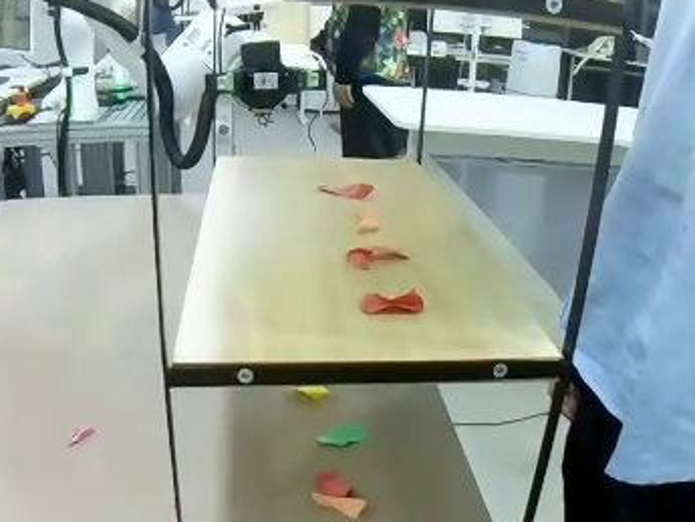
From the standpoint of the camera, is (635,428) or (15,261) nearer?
(635,428)

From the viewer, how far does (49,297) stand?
0.77m

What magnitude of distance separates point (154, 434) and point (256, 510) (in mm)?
123

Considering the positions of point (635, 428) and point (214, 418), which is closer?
point (635, 428)

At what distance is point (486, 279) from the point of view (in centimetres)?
45.3

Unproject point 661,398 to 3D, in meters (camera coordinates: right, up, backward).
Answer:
(0.237, -0.100, -0.506)

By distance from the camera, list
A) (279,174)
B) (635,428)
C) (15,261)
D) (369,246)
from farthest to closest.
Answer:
(15,261)
(279,174)
(635,428)
(369,246)

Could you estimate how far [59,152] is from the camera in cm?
222.5

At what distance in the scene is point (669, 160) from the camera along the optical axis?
53.1cm

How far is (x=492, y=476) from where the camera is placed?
1.86 meters

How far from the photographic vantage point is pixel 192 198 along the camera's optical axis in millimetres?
1102

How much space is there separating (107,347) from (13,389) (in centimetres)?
10.8

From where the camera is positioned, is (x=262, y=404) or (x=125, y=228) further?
(x=125, y=228)

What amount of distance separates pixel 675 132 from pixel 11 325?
653 mm

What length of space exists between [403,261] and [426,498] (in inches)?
6.69

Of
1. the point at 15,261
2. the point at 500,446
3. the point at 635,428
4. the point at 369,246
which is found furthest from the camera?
the point at 500,446

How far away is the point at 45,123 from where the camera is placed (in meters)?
2.18

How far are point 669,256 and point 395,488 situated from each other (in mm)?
276

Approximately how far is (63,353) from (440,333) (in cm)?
42.4

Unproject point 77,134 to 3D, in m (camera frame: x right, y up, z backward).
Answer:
(-0.868, 0.421, -2.225)

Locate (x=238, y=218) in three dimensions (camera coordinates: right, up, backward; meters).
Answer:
(-0.080, 0.032, -0.534)

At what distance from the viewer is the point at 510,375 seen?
1.191 ft

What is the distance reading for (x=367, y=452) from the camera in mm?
543
